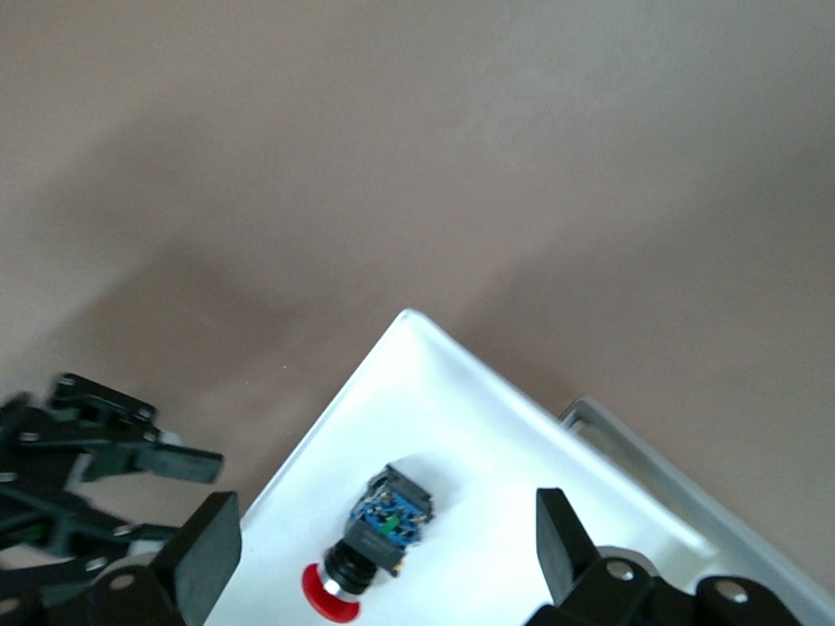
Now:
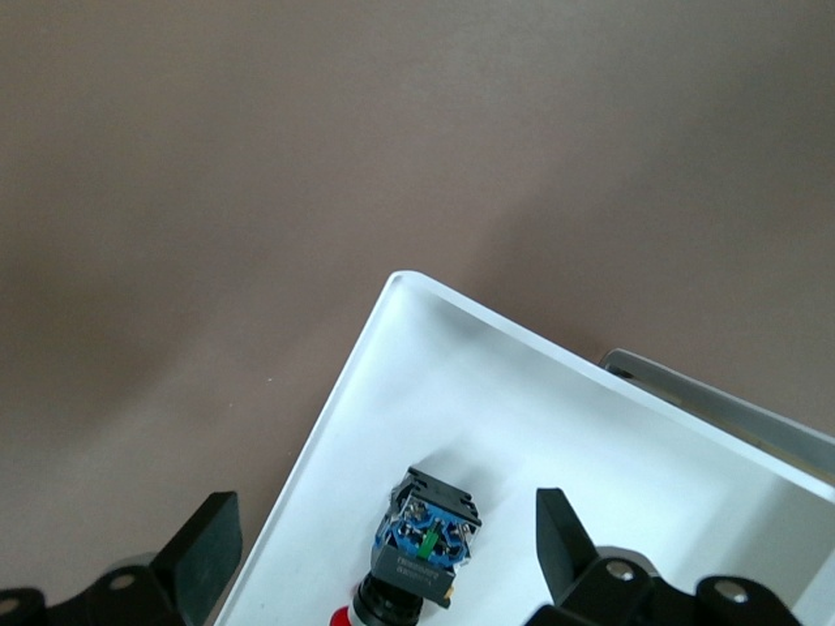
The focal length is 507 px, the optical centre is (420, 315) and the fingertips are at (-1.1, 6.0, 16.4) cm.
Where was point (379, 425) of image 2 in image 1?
[368, 427]
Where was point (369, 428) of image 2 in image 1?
[360, 428]
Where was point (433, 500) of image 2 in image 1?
[401, 492]
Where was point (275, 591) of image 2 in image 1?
[263, 541]
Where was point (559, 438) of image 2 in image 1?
[509, 463]
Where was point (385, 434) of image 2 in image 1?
[374, 433]
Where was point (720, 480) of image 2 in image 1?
[628, 522]
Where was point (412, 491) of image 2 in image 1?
[386, 482]
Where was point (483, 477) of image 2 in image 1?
[443, 483]
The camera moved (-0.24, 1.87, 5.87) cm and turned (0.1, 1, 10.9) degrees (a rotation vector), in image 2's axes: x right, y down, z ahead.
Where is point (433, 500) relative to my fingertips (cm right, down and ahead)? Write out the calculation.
Same point in image 1: (401, 492)
Lens distortion: small
With the camera's turn undone = (401, 492) rotated by (-0.1, -1, -10.9) degrees = (426, 494)
Parallax in x = 426 - 433 = -7 px, too small to triangulate
Depth ~ 21.0 cm
Right of the camera = (x - centre x) * depth / focal length = (433 - 420) * 21.0 / 507 = 0.5 cm
Down from the camera = (y - centre y) * depth / focal length = (500 - 315) * 21.0 / 507 = 7.7 cm
From the fingertips = (right, down, depth) - fingertips = (0.5, 7.7, 21.0) - (-1.1, 6.0, 16.4) = (1.6, 1.7, 4.6) cm
If I closed now, would that point be between the fingertips? no
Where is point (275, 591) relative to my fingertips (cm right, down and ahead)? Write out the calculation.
Same point in image 1: (263, 541)
Lens distortion: small
With the camera's turn undone = (263, 541) rotated by (-0.1, -1, -10.9) degrees = (299, 570)
Parallax in x = 299 - 275 = 24 px
Pixels from centre = 299 - 420 = -121 px
Depth = (focal length * move right - pixels from centre * move ahead) / parallax = (507 * (-0.24) - (-121) * 5.87) / 24 = (-121.68 - (-710.27)) / 24 = 588.59 / 24 = 24.5 cm
Right of the camera ~ -7.1 cm
Down from the camera ~ 13.5 cm
From the fingertips = (right, down, depth) - fingertips = (-7.1, 13.5, 24.5) - (-1.1, 6.0, 16.4) = (-6.0, 7.5, 8.1) cm
If I closed now, would that point be between the fingertips? no
